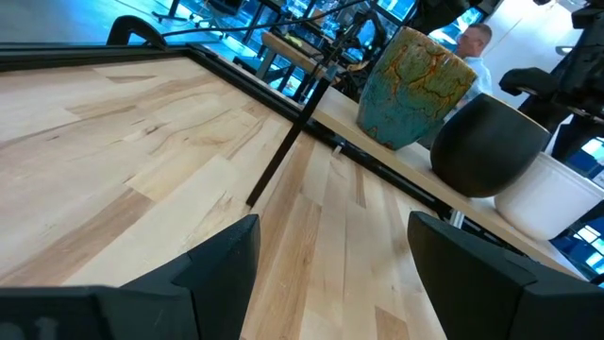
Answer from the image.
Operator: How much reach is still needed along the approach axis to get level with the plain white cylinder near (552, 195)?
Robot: Projected onto the approach axis, the distance from the fingertips to the plain white cylinder near (552, 195) comes to 238mm.
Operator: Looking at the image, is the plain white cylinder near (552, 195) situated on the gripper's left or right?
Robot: Horizontally, the plain white cylinder near (552, 195) is offset from the gripper to the right.
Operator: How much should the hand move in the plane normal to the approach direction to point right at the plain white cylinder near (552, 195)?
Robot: To line the gripper up with the plain white cylinder near (552, 195) in its own frame, it should move 287mm to the right and 94mm down.
